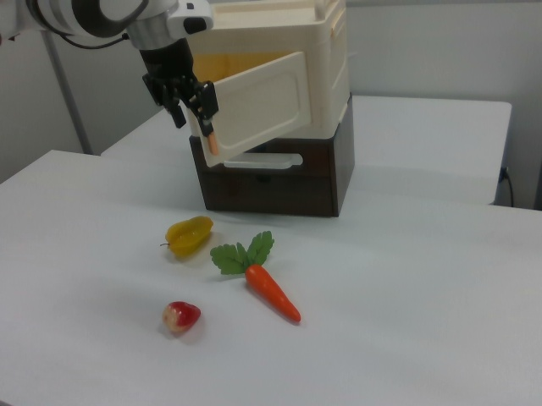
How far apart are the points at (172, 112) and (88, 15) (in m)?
0.277
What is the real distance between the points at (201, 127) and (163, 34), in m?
0.178
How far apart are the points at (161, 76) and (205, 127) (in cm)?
11.9
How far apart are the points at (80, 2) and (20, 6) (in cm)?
11.2
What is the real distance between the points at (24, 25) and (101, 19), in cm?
12.8
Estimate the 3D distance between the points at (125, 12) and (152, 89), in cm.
22.5
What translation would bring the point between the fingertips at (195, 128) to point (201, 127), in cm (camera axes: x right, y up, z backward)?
1.7, -0.3, 3.8
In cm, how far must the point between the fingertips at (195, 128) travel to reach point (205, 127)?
4.2
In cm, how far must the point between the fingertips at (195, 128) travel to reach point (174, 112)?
4.7
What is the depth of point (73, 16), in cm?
64.4
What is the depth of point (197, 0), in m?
0.796
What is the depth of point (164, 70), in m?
0.793
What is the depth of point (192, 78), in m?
0.825
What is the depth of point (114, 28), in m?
0.669
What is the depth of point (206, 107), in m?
0.830
